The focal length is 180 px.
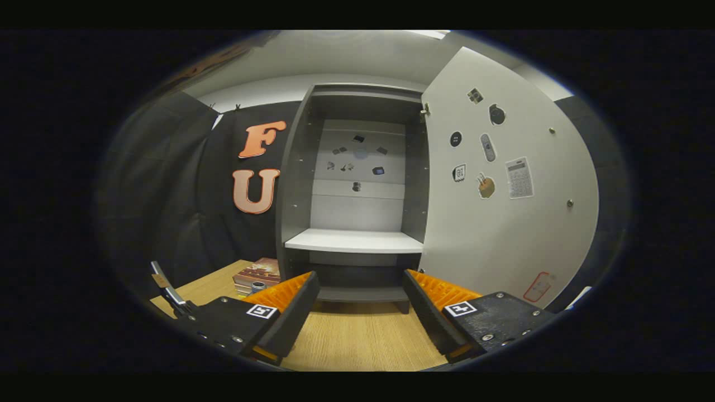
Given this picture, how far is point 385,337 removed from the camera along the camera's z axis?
14.82 inches

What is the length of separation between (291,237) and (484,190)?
20.21 inches

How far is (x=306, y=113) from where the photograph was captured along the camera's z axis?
1.521 ft

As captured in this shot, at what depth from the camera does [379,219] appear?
0.753 metres

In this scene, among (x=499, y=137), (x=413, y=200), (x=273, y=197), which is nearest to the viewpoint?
(x=499, y=137)

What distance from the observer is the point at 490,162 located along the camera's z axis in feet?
0.677

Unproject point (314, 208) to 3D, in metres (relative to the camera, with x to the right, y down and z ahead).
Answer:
(-0.185, 0.015, 0.737)

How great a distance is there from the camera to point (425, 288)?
0.106 metres

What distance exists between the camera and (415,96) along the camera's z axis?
1.679 feet

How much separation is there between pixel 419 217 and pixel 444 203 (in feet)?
0.603

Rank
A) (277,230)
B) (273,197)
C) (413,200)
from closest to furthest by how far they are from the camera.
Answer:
(277,230), (413,200), (273,197)

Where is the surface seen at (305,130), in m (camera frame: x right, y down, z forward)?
(-0.167, -0.270, 0.500)

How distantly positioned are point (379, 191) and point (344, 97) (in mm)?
456

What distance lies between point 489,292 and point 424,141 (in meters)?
0.497

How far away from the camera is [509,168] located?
0.548ft

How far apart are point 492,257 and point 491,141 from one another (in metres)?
0.194

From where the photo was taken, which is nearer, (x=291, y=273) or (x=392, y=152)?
(x=291, y=273)

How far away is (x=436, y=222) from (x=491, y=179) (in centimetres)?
20.5

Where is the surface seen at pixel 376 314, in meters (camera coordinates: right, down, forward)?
(0.062, 0.433, 0.515)

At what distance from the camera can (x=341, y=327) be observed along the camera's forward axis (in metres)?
0.431

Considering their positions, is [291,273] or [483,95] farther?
[291,273]

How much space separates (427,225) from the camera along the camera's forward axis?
43.7 cm
